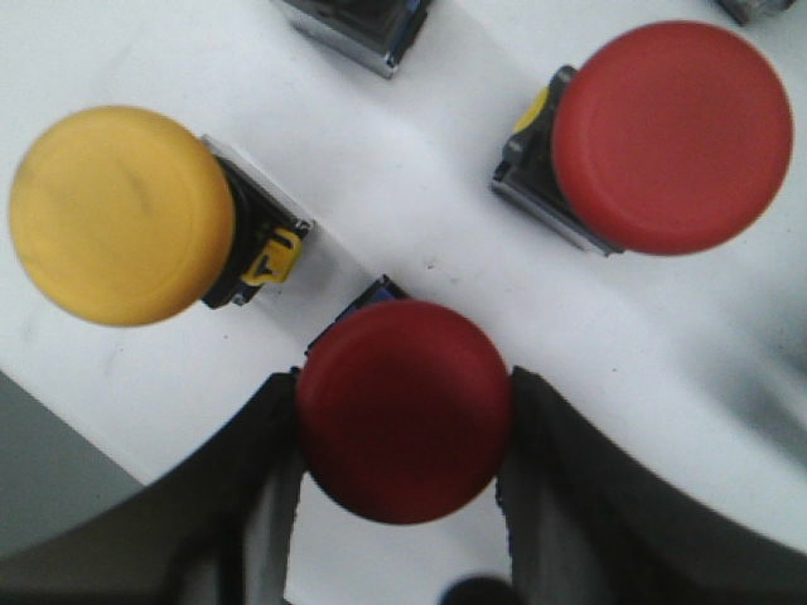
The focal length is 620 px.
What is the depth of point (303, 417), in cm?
11.0
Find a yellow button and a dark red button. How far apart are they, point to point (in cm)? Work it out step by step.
Yellow button: pixel (120, 214), depth ~ 10.6 cm
Dark red button: pixel (404, 410), depth ~ 10.7 cm
Difference across the image ~ 5.9 cm
Depth difference = 10.7 - 10.6 = 0.1 cm
Total distance = sqrt(difference across the image**2 + depth difference**2) = sqrt(5.9**2 + 0.1**2) = 5.9 cm
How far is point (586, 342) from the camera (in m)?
0.18
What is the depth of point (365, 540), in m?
0.18
